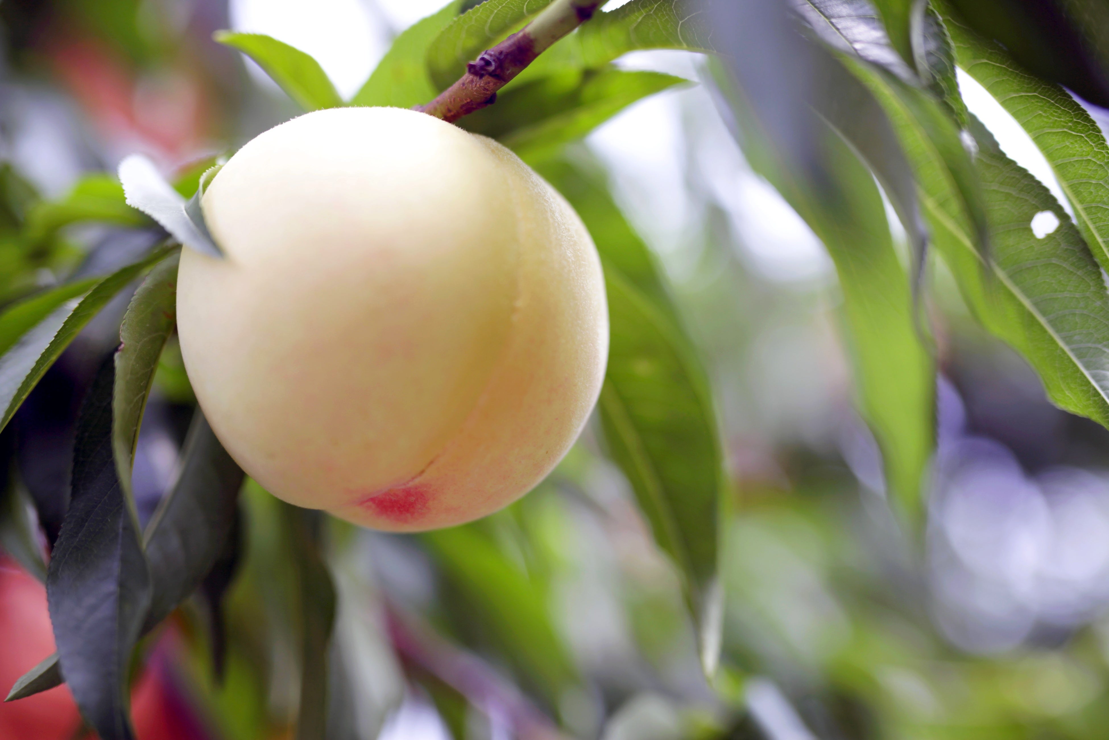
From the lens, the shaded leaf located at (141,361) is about one hundred fifty-five millimetres away.
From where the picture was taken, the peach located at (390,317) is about one hundred forty-one millimetres away.
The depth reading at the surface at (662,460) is two hundred twenty-seven millimetres.
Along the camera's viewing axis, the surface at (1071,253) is one hundred sixty-one millimetres out.
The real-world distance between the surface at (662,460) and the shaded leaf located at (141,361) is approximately one hundred nineteen millimetres.
